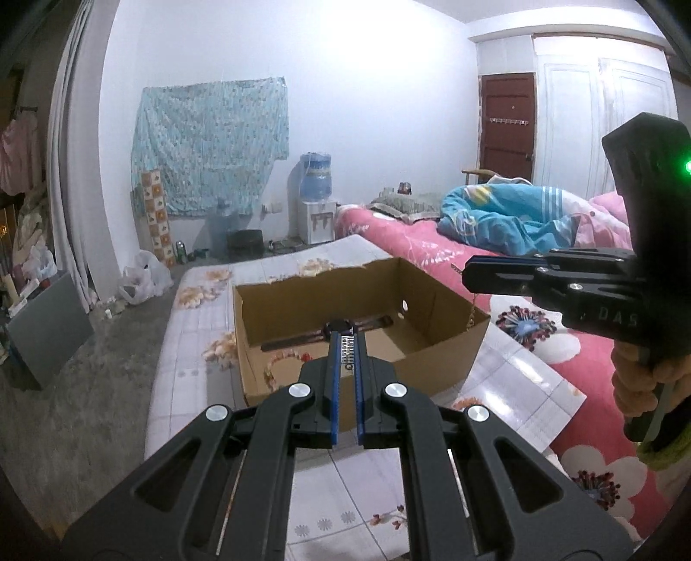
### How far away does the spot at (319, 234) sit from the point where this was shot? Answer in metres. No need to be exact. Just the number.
2.19

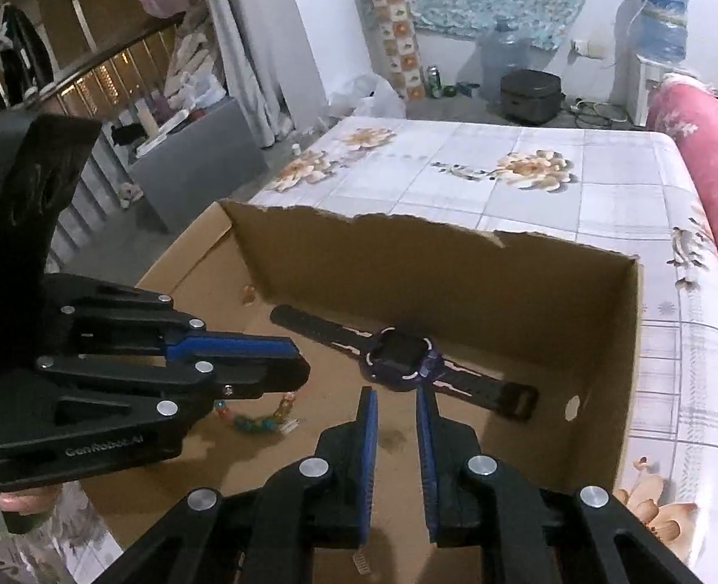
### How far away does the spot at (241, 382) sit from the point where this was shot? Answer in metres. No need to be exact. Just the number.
0.13

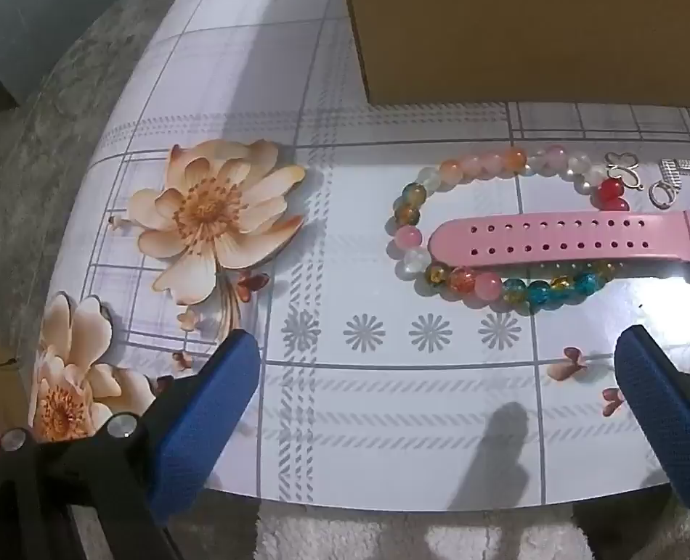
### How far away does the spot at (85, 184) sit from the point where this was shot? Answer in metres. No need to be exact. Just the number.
0.22

